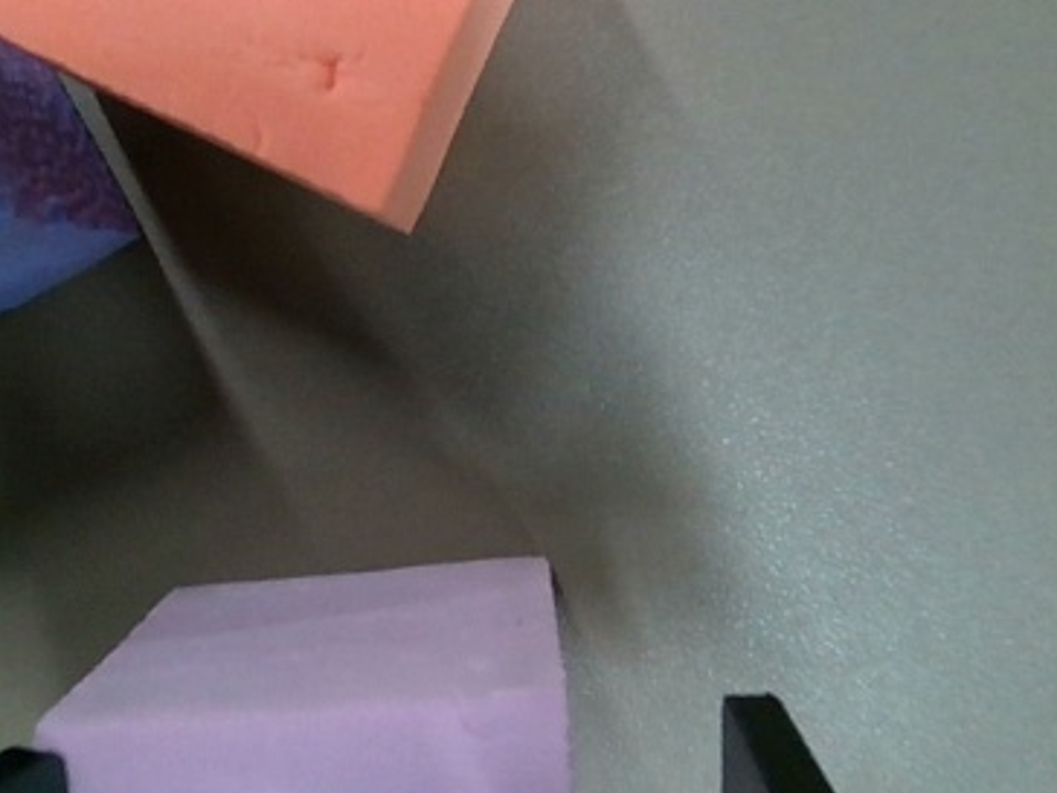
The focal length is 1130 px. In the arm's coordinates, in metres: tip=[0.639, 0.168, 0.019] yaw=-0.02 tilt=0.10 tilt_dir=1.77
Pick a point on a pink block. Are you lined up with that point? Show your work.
Pink block: at (323, 788)
Spot straight below the gripper: (394, 718)
Offset right in the image ≈ -0.005 m
Offset up in the image ≈ 0.006 m (measured in the arm's xy plane; from this camera angle, the point appears below the landing spot)
Image right, in the arm's axes = (cos(yaw), sin(yaw)) = (cos(-0.02), sin(-0.02)) = (1.000, -0.020)
Image up, in the arm's axes = (-sin(yaw), cos(yaw)) = (0.020, 1.000)
Move = offset right × image right + offset up × image up = -0.005 × (1.000, -0.020) + 0.006 × (0.020, 1.000) = (-0.005, 0.006) m
Target = tip + move = (0.639, 0.168) + (-0.005, 0.006) = (0.634, 0.174) m
Length of the move = √((-0.005)² + 0.006²) = 0.008 m
Lined up (within 0.02 m)? 0.008 < 0.02, so yes
